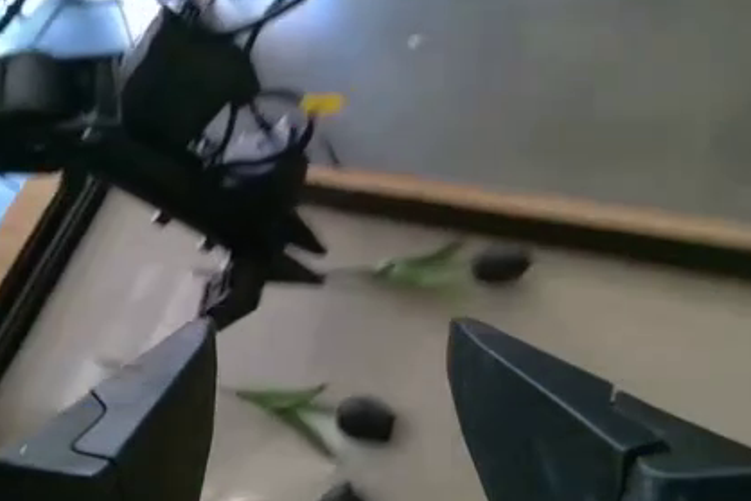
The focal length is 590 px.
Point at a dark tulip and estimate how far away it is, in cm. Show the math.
Pixel: (363, 415)
Edge pixels: (336, 420), (394, 420)
Span in the image = 394 - 336 = 58 px
True span: about 4.4 cm
Distance from the camera = focal length * true span / span in the image = 590 * 4.4 / 58 = 44.8 cm
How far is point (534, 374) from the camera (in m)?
0.080
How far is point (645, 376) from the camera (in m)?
0.402
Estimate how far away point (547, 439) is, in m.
0.074
